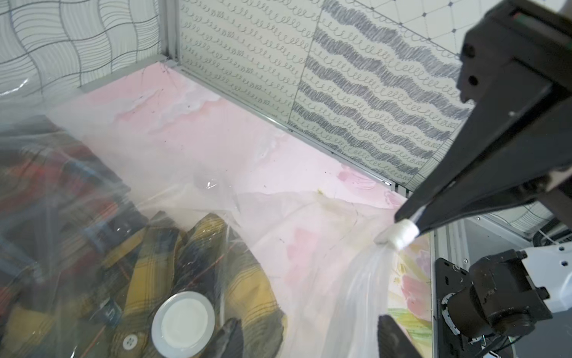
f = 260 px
Operator: From the surface at (66, 181), how far is the valve cap at (183, 325), in cm?
Robot: approx 21.6 cm
Operator: Determine whether the valve cap at (183, 325) is positioned at a distance of less than 46 cm from the camera. Write 1 for yes and 0 for no.
Robot: 1
Operator: is the surface at (67, 316) behind the surface at (431, 14) depth-wise
Write 1 for yes and 0 for no.
Robot: 0
Operator: Please tell me the depth of the surface at (66, 181) as seen from the camera. Answer in cm.
Robot: Approximately 31.9 cm.
